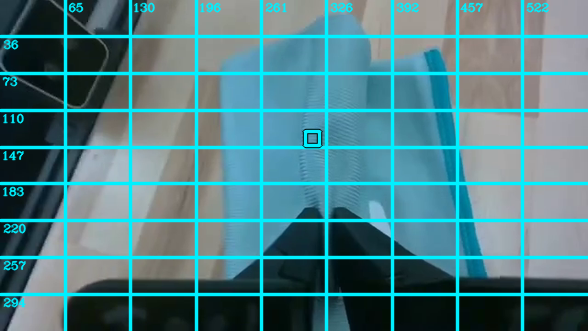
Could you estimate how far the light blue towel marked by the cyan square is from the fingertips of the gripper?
3.0 cm
